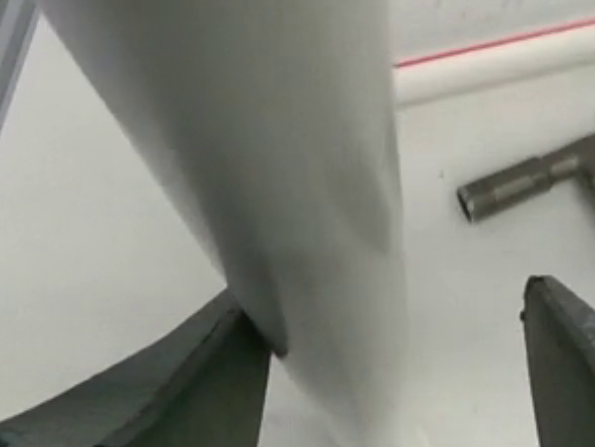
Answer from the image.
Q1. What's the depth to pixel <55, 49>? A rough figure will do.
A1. About 47 cm

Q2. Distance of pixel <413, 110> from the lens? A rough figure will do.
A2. About 41 cm

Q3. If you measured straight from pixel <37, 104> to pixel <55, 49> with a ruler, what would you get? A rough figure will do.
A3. About 4 cm

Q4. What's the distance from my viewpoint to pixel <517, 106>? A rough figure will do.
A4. About 40 cm

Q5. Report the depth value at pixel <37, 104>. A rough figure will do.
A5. About 45 cm

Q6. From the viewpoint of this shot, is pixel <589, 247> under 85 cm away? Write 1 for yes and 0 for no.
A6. 1

